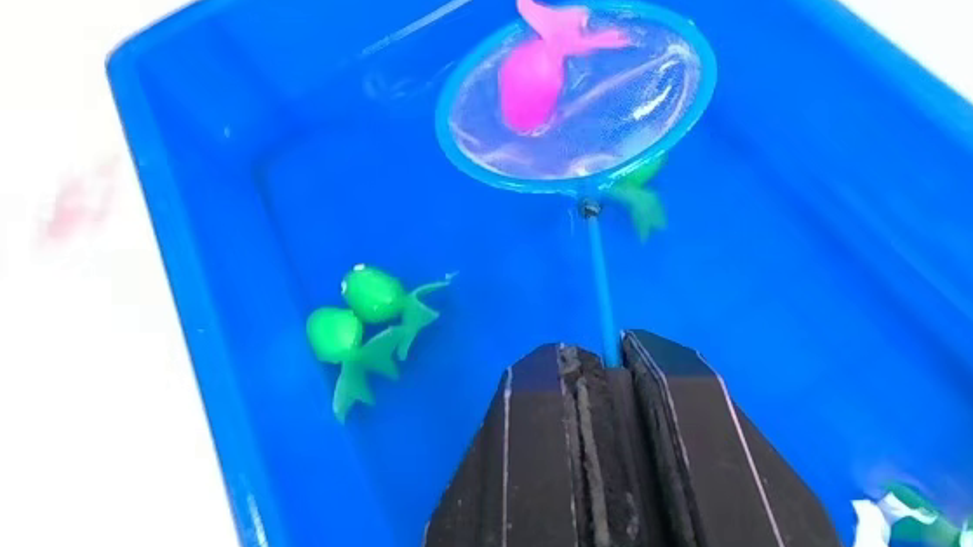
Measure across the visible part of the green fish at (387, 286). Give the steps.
Real size ≈ 3.1 cm
Edge pixels: (360, 265), (432, 321)
Size in pixels = sqrt((432 - 360)^2 + (321 - 265)^2) = 91 px
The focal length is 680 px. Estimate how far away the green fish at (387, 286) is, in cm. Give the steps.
Distance = focal length * real size / size in pixels = 680 * 3.1 / 91 = 23.2 cm
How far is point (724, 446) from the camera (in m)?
0.065
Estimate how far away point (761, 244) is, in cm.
21.7
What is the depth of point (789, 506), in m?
0.061
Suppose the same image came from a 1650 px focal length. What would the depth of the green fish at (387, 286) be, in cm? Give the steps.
Distance = focal length * real size / size in pixels = 1650 * 3.1 / 91 = 56.2 cm
